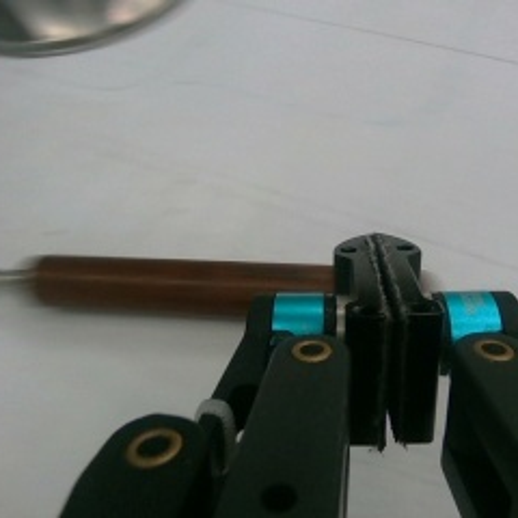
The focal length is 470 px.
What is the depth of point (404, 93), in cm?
21.6
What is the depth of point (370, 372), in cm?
7.7
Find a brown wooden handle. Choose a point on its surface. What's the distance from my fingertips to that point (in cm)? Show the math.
Where the fingertips would meet: at (360, 294), depth ≈ 11.2 cm
Brown wooden handle: at (180, 283), depth ≈ 14.6 cm
Forward = object depth − fingertip depth = 14.6 − 11.2 = 3.4 cm
Right of the fingertips ≈ -5.3 cm
Down from the fingertips ≈ -0.1 cm
Distance = √(forward² + right² + down²) = √(3.4² + (-5.3)² + (-0.1)²) = 6.3 cm
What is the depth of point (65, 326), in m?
0.149
